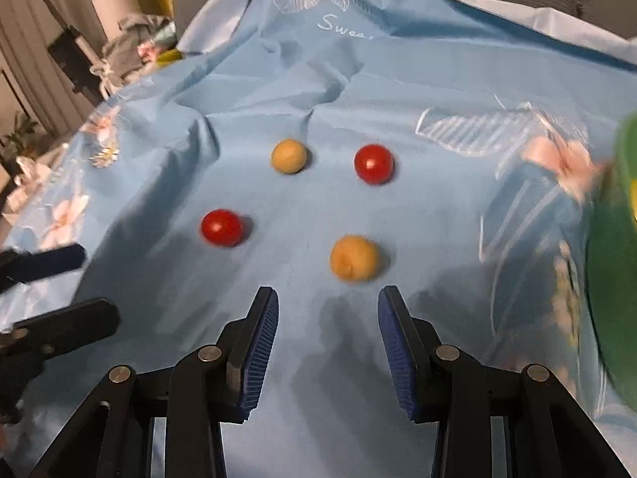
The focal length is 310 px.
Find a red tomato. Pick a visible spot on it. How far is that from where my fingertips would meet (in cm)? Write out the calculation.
Where the fingertips would meet: pixel (332, 300), depth ≈ 12.9 cm
Red tomato: pixel (372, 161), depth ≈ 20.5 cm
Ahead = object depth - fingertip depth = 20.5 - 12.9 = 7.6 cm
Right of the fingertips ≈ 2.7 cm
Down from the fingertips ≈ -7.2 cm
Straight-line distance = √(ahead² + right² + down²) = √(7.6² + 2.7² + (-7.2)²) = 10.8 cm
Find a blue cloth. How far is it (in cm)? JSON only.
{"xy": [335, 57], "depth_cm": 32.5}
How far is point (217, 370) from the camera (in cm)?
7.1
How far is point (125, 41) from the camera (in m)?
0.518
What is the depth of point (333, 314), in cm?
16.0
